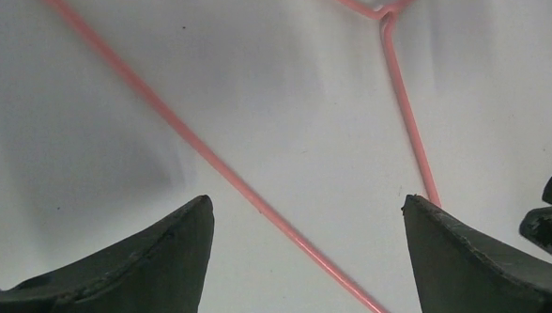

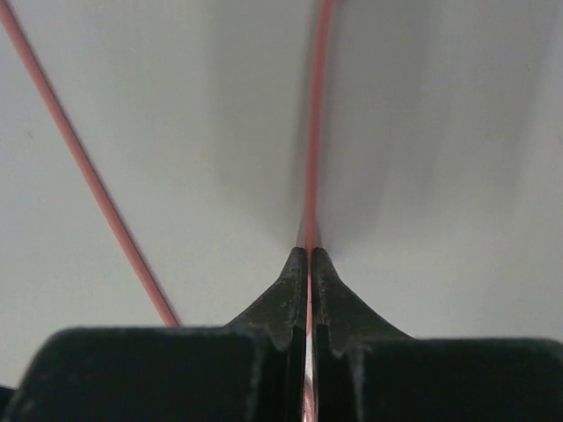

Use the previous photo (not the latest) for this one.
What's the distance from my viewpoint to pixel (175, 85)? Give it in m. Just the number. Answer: 0.164
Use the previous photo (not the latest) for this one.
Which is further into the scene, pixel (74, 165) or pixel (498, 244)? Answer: pixel (74, 165)
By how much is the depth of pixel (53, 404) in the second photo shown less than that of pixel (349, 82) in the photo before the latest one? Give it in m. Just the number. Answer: 0.173
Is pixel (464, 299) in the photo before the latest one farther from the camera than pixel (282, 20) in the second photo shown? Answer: no
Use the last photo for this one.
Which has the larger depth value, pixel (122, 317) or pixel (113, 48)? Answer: pixel (122, 317)
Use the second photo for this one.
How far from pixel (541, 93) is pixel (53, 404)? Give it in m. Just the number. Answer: 0.146
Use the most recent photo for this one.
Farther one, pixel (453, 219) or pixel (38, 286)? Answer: pixel (38, 286)
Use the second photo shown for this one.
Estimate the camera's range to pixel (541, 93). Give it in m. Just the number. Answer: 0.118
